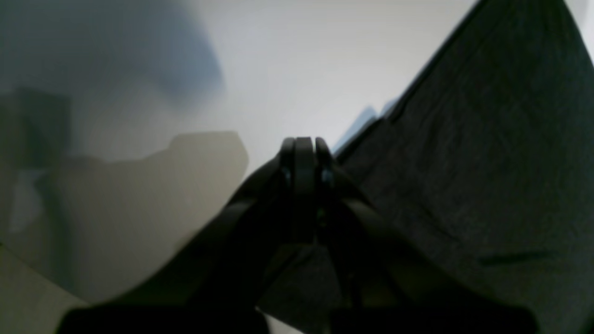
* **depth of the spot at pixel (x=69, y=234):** 14.4 cm
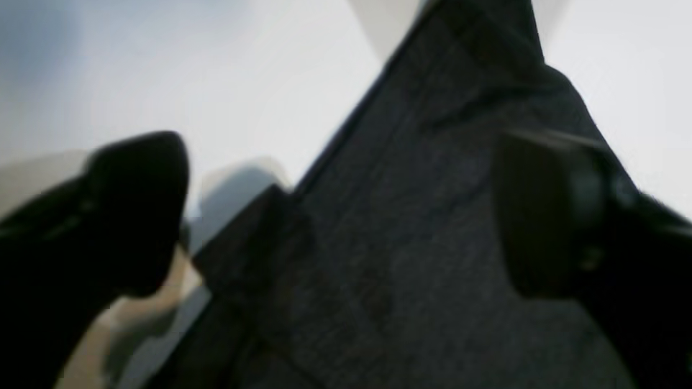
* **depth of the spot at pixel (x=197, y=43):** 17.8 cm
